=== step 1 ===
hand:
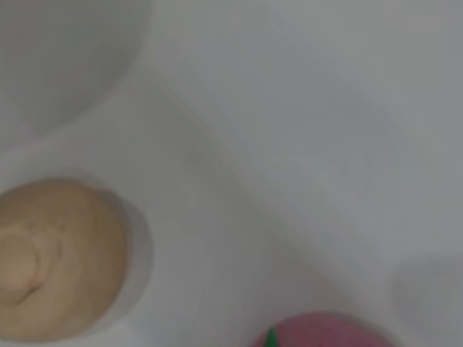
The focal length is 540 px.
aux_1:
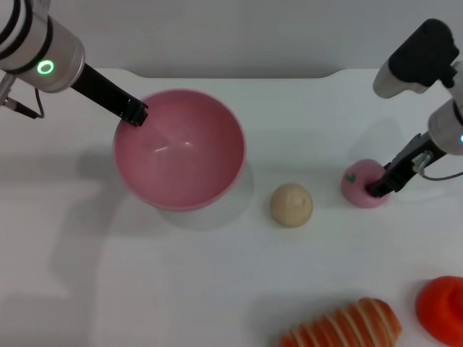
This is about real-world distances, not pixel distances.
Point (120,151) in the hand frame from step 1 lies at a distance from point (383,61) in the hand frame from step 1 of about 14.6 centimetres.
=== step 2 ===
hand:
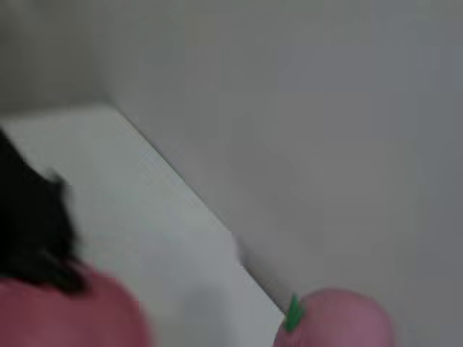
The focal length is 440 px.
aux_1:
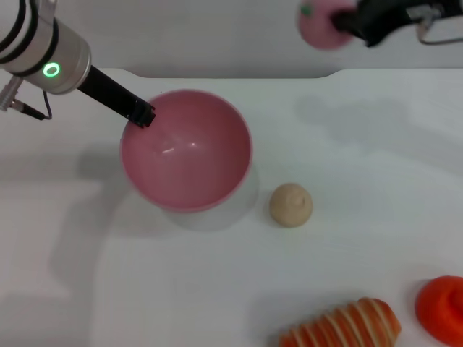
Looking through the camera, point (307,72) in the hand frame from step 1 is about 28.7 centimetres away.
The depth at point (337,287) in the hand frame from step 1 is 26.8 centimetres.
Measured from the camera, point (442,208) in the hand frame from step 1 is 27.4 centimetres away.
